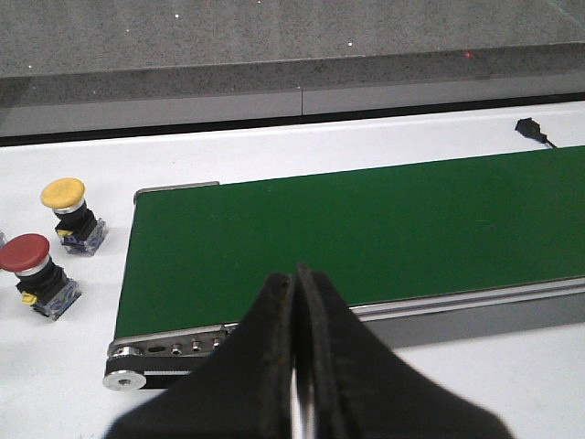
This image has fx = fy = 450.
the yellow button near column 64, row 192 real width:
0.036 m
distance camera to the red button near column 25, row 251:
0.363 m
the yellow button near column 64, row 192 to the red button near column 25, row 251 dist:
0.070 m
